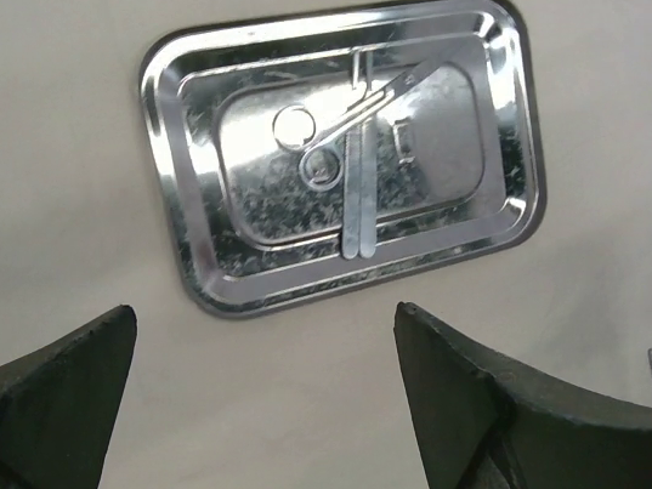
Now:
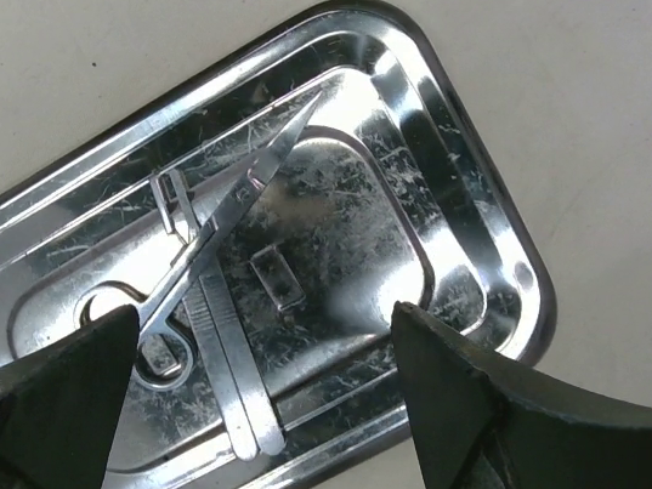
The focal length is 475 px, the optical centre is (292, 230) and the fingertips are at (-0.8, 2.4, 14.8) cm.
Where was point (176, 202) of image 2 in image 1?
[364, 70]
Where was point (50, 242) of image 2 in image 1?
[272, 64]
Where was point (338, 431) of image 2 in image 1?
[407, 253]
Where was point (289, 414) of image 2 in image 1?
[381, 235]
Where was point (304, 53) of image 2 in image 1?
[460, 16]
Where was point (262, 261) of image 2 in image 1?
[401, 127]
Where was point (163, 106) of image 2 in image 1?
[378, 9]
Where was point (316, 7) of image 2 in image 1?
out of view
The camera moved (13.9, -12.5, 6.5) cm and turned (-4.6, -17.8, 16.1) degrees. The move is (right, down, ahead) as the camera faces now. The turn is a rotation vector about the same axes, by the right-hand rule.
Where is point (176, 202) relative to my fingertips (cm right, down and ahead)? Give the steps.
Same point in image 1: (364, 70)
Lens distortion: small
With the camera's turn undone = (364, 70) rotated by (4.6, 17.8, -16.1) degrees = (470, -28)
Parallax in x = 470 - 176 = 294 px
Pixels from centre = 470 - 292 = 178 px
Depth = (focal length * move right - pixels from centre * move ahead) / parallax = (475 * 13.9 - 178 * 6.5) / 294 = (6602.5 - 1157) / 294 = 5445.5 / 294 = 18.5 cm
Right of the camera = (x - centre x) * depth / focal length = (176 - 292) * 18.5 / 475 = -4.5 cm
Down from the camera = (y - centre y) * depth / focal length = (202 - 230) * 18.5 / 475 = -1.1 cm
Offset = (right, down, depth) - fingertips = (-4.5, -1.1, 18.5) - (-0.8, 2.4, 14.8) = (-3.7, -3.5, 3.7) cm
Between the fingers? no
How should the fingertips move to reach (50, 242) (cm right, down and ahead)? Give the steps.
Same point in image 1: (272, 64)
Lens distortion: small
With the camera's turn undone = (272, 64) rotated by (4.6, 17.8, -16.1) degrees = (368, 8)
Parallax in x = 368 - 50 = 318 px
Pixels from centre = 368 - 292 = 76 px
Depth = (focal length * move right - pixels from centre * move ahead) / parallax = (475 * 13.9 - 76 * 6.5) / 318 = (6602.5 - 494) / 318 = 6108.5 / 318 = 19.2 cm
Right of the camera = (x - centre x) * depth / focal length = (50 - 292) * 19.2 / 475 = -9.8 cm
Down from the camera = (y - centre y) * depth / focal length = (242 - 230) * 19.2 / 475 = 0.5 cm
Offset = (right, down, depth) - fingertips = (-9.8, 0.5, 19.2) - (-0.8, 2.4, 14.8) = (-9.0, -1.9, 4.4) cm
Between the fingers? no
